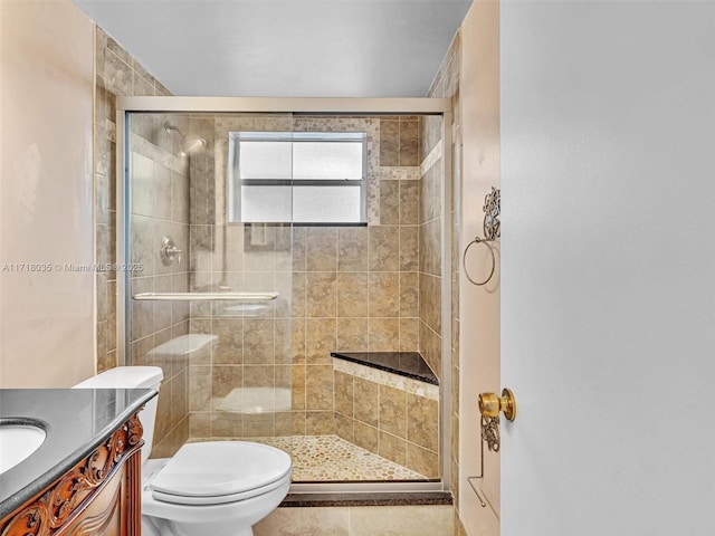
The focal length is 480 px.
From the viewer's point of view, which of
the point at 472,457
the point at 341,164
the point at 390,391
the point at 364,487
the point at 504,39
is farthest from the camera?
the point at 341,164

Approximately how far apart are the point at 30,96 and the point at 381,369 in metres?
2.25

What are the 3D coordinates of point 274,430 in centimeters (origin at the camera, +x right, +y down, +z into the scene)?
(-40, 78, 231)

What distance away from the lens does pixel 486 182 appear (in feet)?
5.45

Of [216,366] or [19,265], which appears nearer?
[19,265]

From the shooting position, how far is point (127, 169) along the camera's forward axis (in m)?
2.29

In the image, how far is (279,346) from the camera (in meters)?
2.33

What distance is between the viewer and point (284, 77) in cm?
268

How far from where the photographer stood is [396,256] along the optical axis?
3396 mm

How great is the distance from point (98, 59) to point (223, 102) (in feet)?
1.81

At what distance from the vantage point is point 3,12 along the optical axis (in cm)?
154

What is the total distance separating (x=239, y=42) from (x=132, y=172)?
80cm

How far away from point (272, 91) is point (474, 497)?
2417 millimetres

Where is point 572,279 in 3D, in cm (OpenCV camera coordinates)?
(27, 1, 60)

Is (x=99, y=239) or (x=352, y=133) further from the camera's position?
(x=352, y=133)

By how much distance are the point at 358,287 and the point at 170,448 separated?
1641mm

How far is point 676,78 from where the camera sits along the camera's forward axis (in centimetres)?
42

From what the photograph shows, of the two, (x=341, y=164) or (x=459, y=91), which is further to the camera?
(x=341, y=164)

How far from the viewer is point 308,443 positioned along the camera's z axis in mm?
3252

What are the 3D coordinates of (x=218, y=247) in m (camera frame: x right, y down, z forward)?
(-0.66, -0.10, 2.26)

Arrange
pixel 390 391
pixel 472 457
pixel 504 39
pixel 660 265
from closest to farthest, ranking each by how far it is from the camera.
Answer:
pixel 660 265
pixel 504 39
pixel 472 457
pixel 390 391

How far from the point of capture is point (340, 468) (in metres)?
2.84

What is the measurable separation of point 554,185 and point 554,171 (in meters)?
0.02
